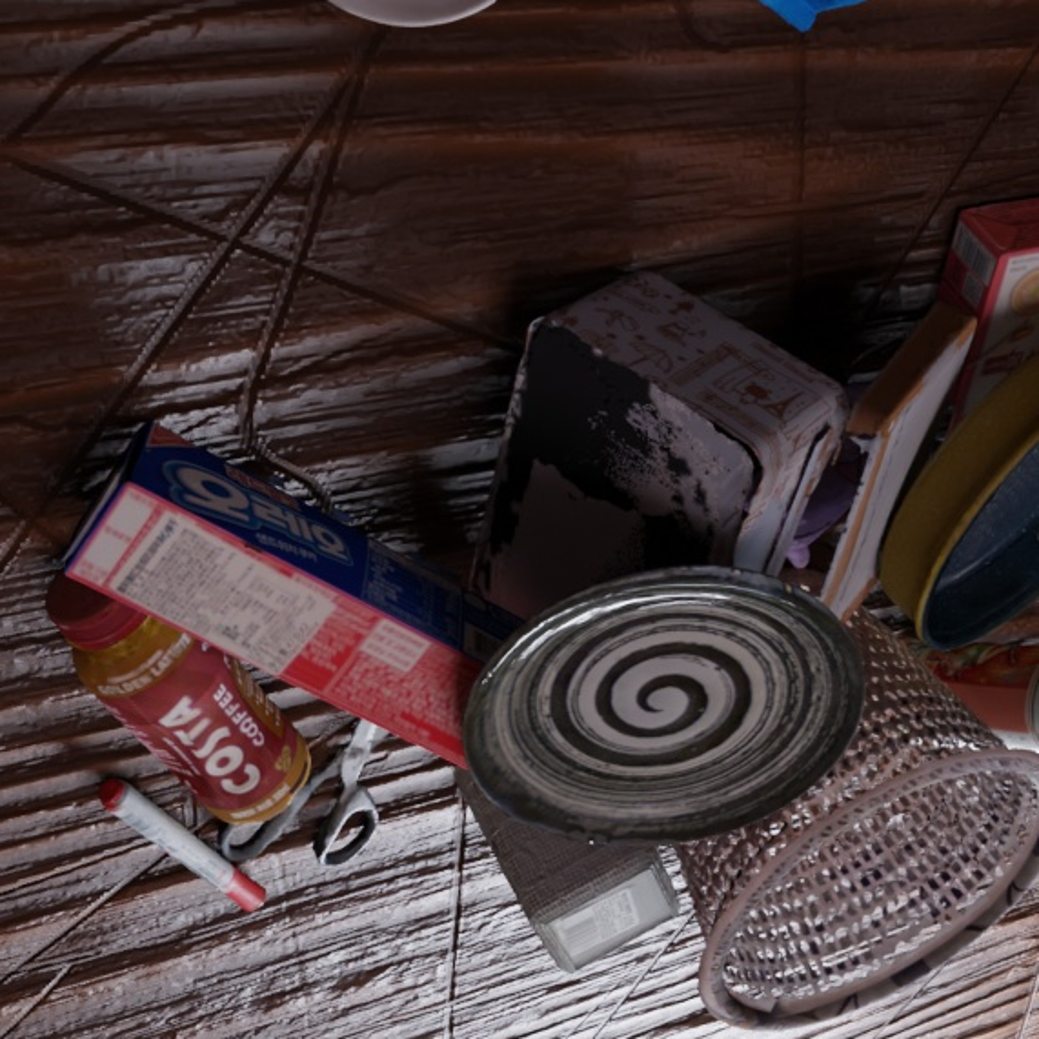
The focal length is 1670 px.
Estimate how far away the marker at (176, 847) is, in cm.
88.5
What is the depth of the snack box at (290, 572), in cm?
72.9
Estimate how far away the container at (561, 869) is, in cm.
95.8
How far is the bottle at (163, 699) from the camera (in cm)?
77.6
